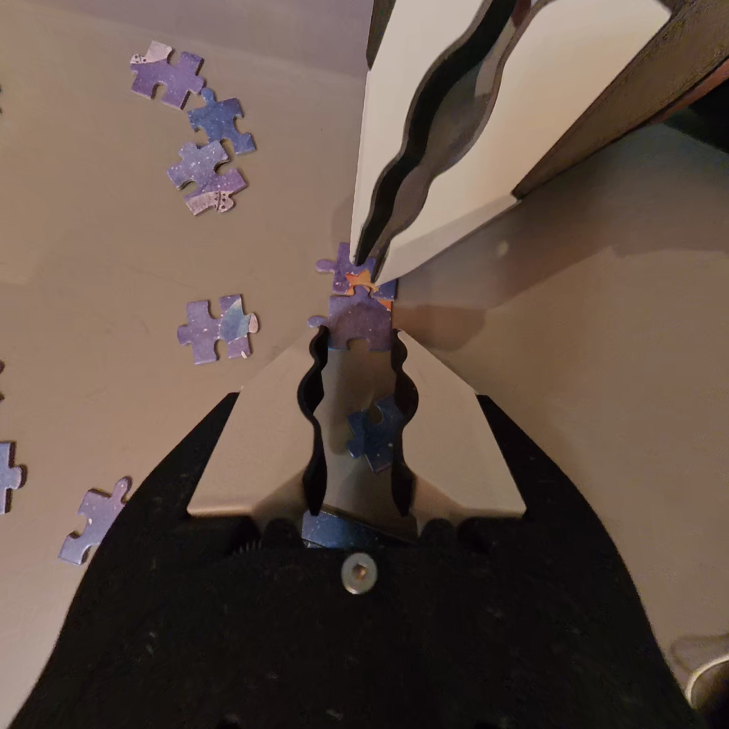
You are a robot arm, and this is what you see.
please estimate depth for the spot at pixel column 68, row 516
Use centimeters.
14.0

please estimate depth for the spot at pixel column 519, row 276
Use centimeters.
16.0

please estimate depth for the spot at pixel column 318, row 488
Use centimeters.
7.2

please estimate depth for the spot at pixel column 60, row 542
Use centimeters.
13.9

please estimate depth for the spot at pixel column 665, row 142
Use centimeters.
17.1

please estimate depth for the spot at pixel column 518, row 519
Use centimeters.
6.2

